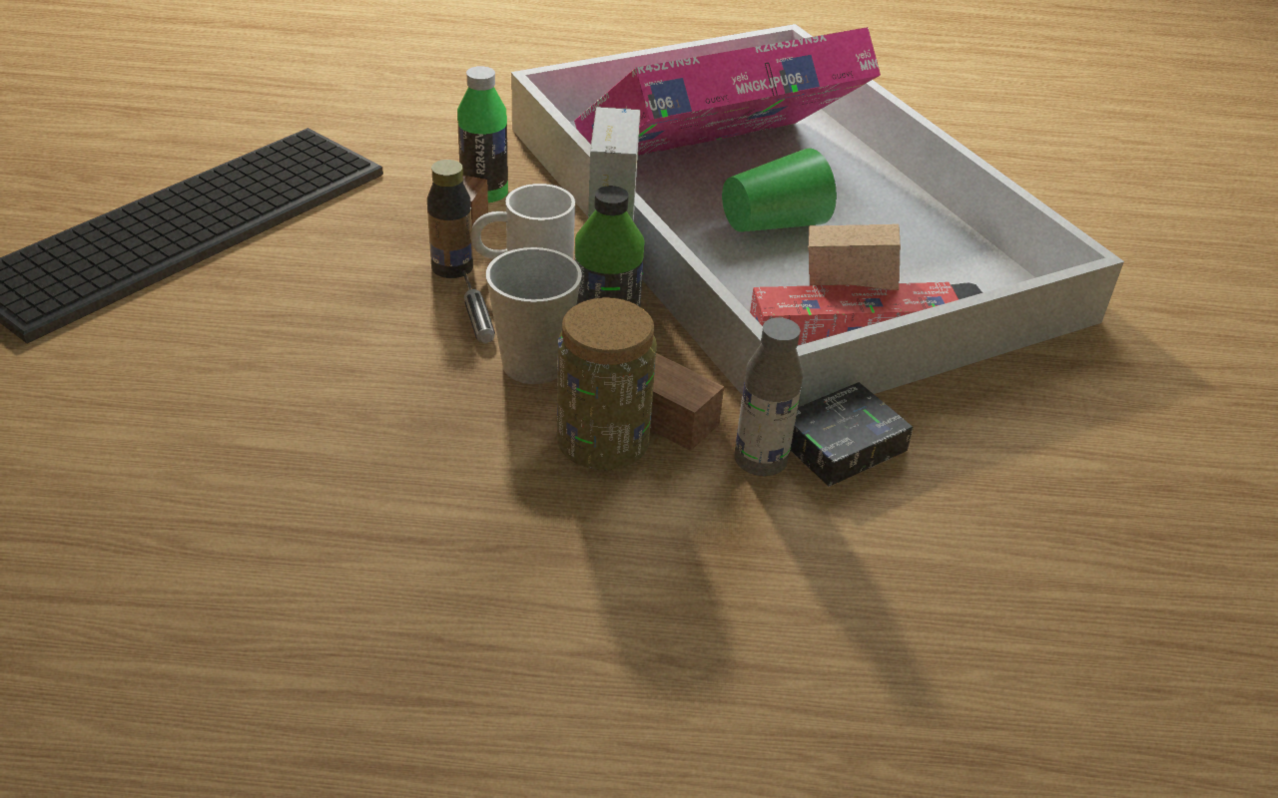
<question>How far off is the screwdriver seen at x=478, y=314 from whoever took this picture? Tell me briefly.</question>
<answer>About 118.3 cm.</answer>
<question>The point at x=500, y=500 is how far from the camera? Tell me briefly.</question>
<answer>I'd estimate 101.8 cm.</answer>
<question>how far apart the mug seen at x=532, y=228 and the cup seen at x=531, y=318
Tell me briefly.</question>
<answer>About 17.1 cm, straight-line.</answer>
